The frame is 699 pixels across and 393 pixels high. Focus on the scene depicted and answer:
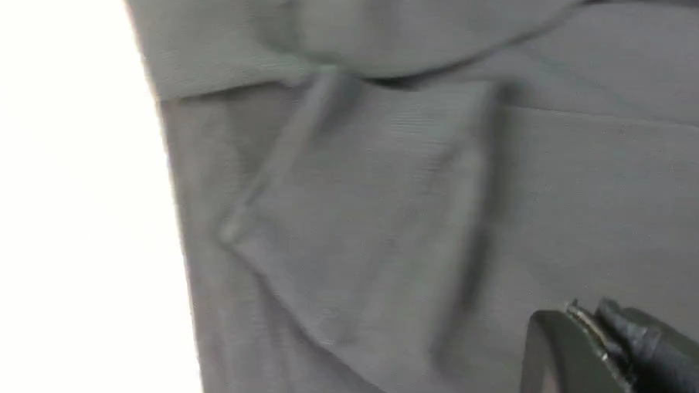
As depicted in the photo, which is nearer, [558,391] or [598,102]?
[558,391]

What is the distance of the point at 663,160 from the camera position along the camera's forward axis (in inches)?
11.36

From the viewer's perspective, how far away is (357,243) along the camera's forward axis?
0.269 m

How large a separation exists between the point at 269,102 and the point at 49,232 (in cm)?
9.4

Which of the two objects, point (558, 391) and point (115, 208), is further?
point (115, 208)

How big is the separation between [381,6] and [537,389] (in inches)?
7.81

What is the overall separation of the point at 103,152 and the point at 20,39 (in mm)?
52

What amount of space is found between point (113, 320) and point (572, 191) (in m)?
0.183

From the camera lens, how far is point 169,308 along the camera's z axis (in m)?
0.253

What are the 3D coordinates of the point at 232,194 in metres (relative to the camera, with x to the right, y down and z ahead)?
(-0.044, -0.001, 0.262)

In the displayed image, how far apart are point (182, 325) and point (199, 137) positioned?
7.0 centimetres

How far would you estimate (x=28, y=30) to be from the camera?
0.833ft

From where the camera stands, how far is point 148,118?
0.848ft

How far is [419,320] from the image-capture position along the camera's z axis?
0.269m

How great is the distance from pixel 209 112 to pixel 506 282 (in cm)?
13.3

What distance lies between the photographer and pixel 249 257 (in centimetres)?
26.1

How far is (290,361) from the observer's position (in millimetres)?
259

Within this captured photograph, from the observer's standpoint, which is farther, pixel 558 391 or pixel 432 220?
pixel 432 220

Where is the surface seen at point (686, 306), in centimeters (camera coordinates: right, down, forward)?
(13.2, 4.3, 28.2)

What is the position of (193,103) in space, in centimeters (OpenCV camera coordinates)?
(-5.9, -3.5, 26.3)

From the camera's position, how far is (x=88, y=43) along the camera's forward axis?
257mm
